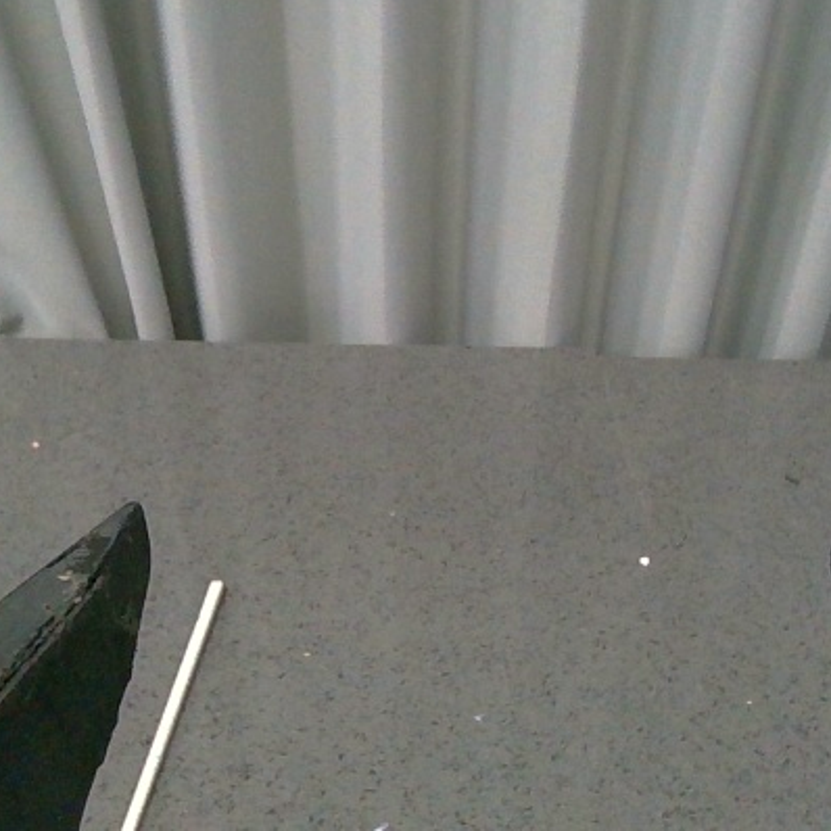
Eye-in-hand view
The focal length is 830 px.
Seen from the camera, the stick lies at a depth of 18 inches.
Laterally, the stick lies away from the gripper tips by 4 inches to the left.
Going by the hand-eye camera, the hand must shift toward the stick down.
